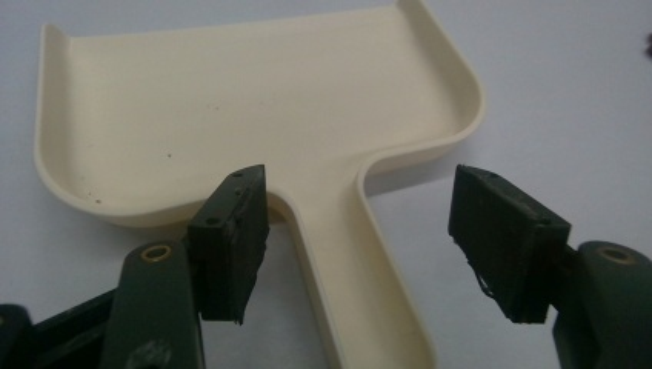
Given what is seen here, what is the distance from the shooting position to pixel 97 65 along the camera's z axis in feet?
0.486

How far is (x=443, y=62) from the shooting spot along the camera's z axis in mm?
163

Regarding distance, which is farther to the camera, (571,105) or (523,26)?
(523,26)

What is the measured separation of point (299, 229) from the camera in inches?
4.64

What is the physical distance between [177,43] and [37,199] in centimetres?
9.0

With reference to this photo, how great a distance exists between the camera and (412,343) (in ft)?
0.365

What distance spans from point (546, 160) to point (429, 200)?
6.7cm

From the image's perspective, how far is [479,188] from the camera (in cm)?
8.6

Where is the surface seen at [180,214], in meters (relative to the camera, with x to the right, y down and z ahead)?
(-0.050, 0.010, 0.114)

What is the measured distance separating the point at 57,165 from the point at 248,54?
0.304ft

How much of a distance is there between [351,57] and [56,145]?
134mm

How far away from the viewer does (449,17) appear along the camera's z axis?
0.654 ft

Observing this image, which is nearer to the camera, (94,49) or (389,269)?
(389,269)

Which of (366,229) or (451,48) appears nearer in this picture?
(366,229)

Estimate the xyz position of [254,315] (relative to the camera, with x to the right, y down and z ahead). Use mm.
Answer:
(-24, 44, 112)

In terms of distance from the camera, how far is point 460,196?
95 millimetres

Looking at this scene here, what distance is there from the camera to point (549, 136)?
0.542ft

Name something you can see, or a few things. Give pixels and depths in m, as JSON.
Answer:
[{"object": "cream dustpan", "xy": [231, 116], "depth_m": 0.145}]
